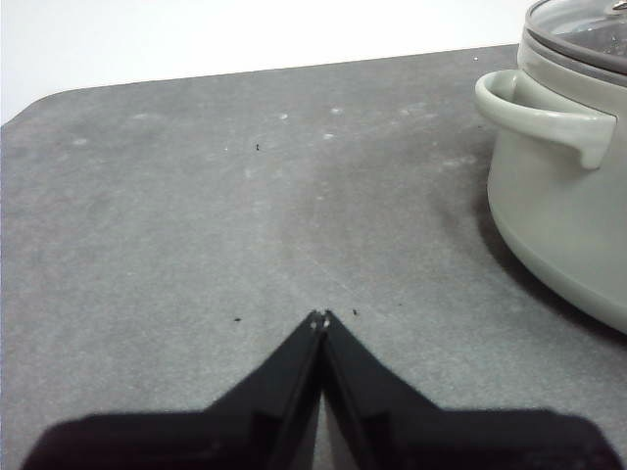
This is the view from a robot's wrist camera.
### Who's farther from the camera here, pixel 583,143 or pixel 559,318?
Pixel 559,318

### Need to know the nearer one: pixel 12,202 or pixel 370,49.
Pixel 12,202

### depth from camera for pixel 144,89
About 66.6 cm

